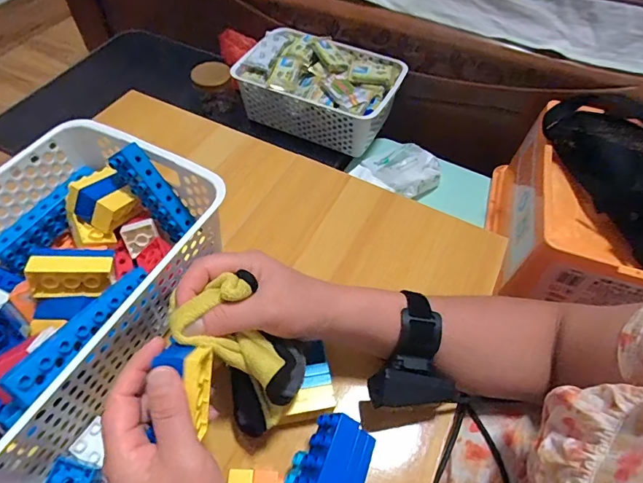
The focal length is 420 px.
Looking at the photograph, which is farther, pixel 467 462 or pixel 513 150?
pixel 513 150

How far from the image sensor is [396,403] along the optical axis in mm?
347

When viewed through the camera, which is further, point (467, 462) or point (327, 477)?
point (467, 462)

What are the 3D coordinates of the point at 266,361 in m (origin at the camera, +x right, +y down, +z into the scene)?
(-0.040, 0.088, 0.311)

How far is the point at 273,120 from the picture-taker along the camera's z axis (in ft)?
2.90

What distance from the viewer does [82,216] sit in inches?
16.96

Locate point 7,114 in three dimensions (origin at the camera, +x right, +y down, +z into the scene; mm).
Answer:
(-665, -269, 898)

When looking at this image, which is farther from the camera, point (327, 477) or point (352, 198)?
point (352, 198)

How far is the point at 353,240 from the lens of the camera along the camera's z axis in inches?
20.79

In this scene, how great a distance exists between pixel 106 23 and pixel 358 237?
44.53 inches

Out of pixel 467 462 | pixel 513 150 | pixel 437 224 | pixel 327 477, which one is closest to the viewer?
pixel 327 477

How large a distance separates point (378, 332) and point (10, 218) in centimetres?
37.4

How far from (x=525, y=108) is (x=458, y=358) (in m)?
0.70

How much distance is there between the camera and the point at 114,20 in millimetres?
1198

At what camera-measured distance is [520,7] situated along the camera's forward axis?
31.91 inches

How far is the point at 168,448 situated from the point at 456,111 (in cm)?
91.3

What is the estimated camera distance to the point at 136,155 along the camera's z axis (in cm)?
42.5

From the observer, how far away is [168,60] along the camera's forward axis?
1059 millimetres

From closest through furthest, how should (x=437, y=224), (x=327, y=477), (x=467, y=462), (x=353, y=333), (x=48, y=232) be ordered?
(x=327, y=477) < (x=353, y=333) < (x=467, y=462) < (x=48, y=232) < (x=437, y=224)

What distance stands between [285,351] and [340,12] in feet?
2.62

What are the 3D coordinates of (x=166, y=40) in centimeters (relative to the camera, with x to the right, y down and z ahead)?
(-39.2, -51.0, 107.4)

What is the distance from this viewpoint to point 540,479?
0.30 m

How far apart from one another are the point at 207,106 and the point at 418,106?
1.616 ft
